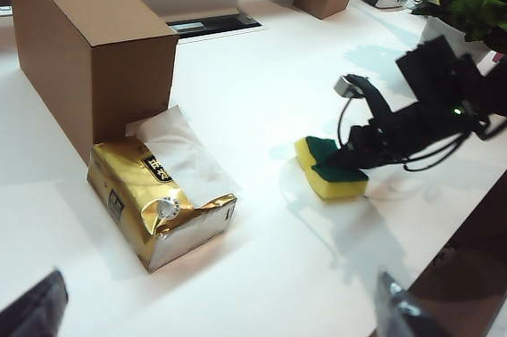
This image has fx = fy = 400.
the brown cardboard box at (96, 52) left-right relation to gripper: left
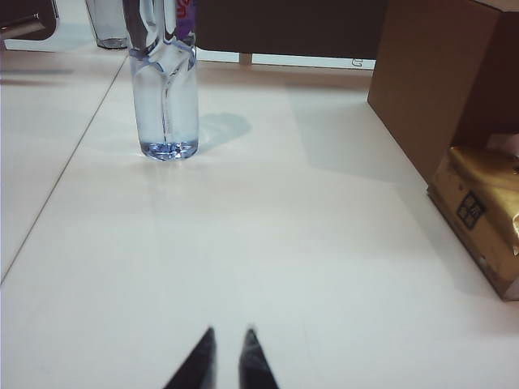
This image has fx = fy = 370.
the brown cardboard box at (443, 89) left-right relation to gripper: right
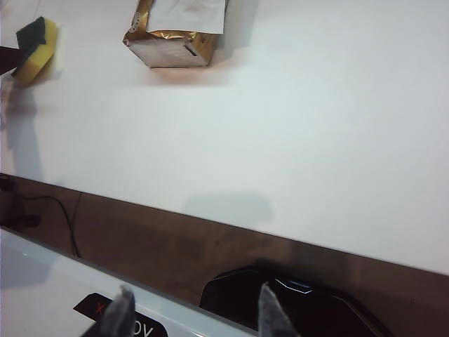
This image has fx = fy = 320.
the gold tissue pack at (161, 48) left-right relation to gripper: left
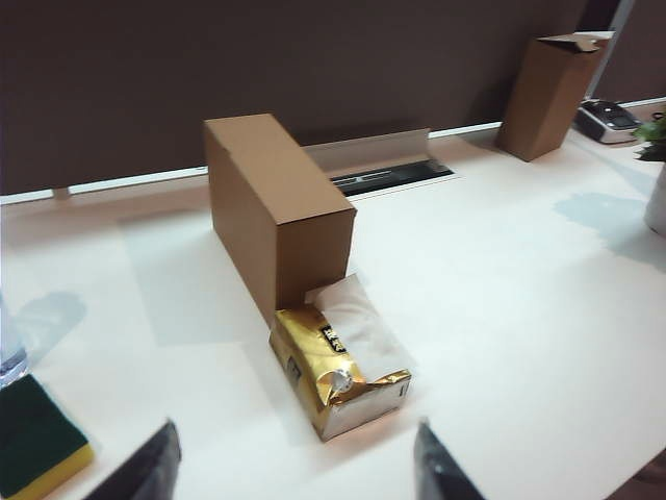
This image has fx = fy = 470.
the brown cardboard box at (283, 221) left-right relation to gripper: left
